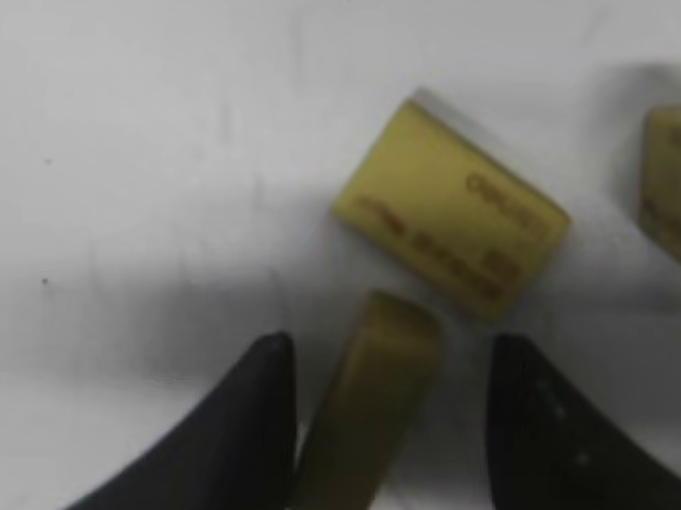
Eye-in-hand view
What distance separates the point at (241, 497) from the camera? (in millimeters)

86mm.

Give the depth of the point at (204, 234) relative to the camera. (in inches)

5.0in.

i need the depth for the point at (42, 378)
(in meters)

0.138m.

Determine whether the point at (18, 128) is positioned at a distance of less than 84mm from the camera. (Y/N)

N.

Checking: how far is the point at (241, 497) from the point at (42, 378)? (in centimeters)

6.8cm.

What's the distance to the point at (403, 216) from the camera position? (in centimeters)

10.7cm.

